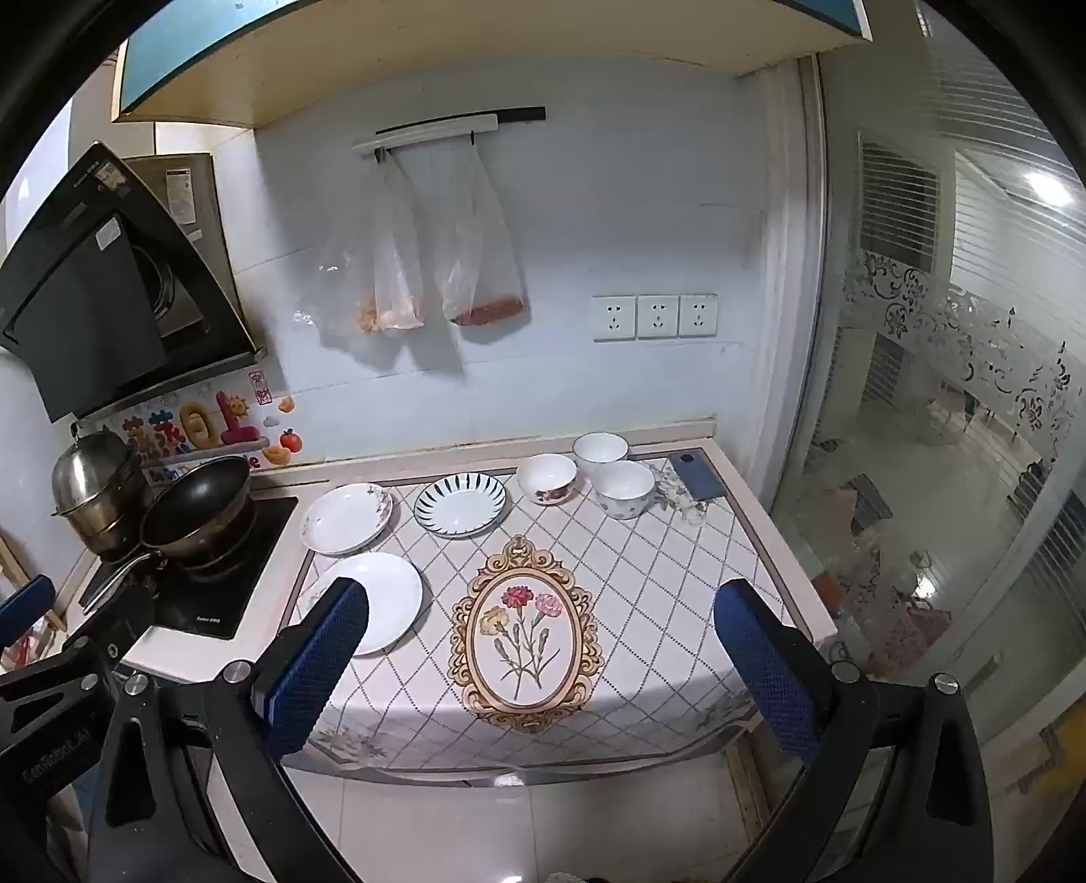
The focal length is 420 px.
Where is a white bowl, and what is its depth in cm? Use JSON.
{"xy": [624, 485], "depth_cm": 82.0}
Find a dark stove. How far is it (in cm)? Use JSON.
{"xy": [209, 608], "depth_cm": 61.2}
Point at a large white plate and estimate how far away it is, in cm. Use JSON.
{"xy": [348, 516], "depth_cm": 84.7}
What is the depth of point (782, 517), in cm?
91.6
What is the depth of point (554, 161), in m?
0.632
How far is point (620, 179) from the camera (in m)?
0.658
